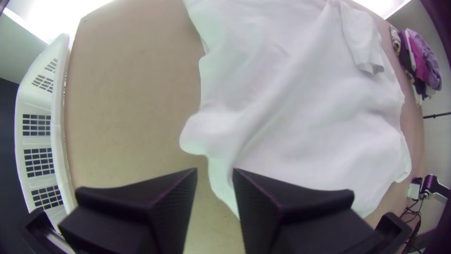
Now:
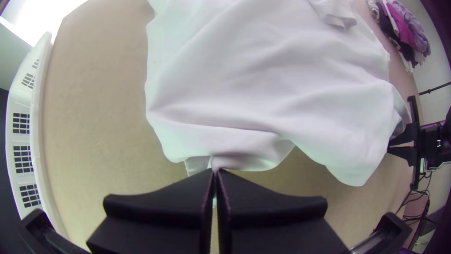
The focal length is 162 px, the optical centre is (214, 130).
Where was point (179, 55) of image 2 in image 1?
[236, 105]
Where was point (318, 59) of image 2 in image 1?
[348, 113]
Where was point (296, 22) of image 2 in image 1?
[335, 71]
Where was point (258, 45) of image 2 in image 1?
[304, 99]
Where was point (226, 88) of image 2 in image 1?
[275, 142]
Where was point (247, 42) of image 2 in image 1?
[296, 95]
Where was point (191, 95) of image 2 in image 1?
[246, 148]
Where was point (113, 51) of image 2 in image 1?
[156, 81]
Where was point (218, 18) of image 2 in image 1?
[273, 65]
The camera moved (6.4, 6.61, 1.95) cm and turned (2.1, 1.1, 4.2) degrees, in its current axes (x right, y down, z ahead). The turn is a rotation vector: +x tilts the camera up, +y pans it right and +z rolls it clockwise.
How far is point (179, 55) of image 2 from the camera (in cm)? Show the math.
In image 1: (236, 105)
Lens distortion: too large to triangulate
Estimated depth: about 17.9 cm
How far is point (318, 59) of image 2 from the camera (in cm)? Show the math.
In image 1: (348, 113)
Lens distortion: too large to triangulate
Estimated depth: about 18.4 cm
